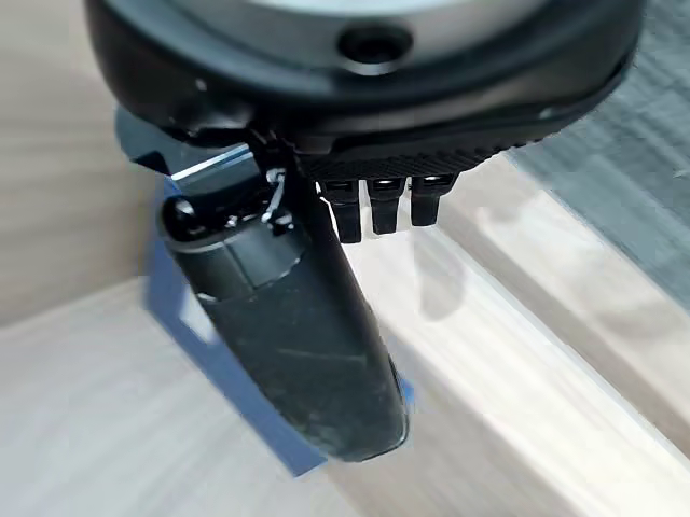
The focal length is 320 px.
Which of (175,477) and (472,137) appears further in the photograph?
(175,477)

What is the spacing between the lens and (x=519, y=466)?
272 millimetres

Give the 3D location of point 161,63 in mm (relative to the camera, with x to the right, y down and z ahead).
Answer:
(-24, -27, 43)

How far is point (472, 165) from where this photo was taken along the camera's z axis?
0.069m

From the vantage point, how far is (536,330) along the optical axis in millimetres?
230

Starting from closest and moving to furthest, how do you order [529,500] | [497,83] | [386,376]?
1. [497,83]
2. [386,376]
3. [529,500]

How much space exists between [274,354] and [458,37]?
64 mm

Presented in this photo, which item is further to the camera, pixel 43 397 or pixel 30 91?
pixel 43 397

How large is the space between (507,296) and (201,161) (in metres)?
0.232

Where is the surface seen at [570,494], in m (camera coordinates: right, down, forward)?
(0.180, 0.180, 0.257)

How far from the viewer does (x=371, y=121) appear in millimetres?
48

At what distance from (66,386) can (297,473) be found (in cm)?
26.7

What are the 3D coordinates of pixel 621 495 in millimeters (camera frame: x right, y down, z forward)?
(206, 169, 237)

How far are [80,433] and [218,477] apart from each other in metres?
0.139

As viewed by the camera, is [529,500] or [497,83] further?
[529,500]

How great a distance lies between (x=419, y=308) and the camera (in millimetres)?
262

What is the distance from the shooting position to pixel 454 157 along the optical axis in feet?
0.206

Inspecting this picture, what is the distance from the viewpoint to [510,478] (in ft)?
0.924

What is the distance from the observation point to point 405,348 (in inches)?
10.99

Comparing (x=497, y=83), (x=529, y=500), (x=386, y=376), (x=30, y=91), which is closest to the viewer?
(x=497, y=83)

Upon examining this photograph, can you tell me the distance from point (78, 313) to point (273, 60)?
1.485 feet

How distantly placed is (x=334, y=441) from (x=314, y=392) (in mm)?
24

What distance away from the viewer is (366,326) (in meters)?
0.079
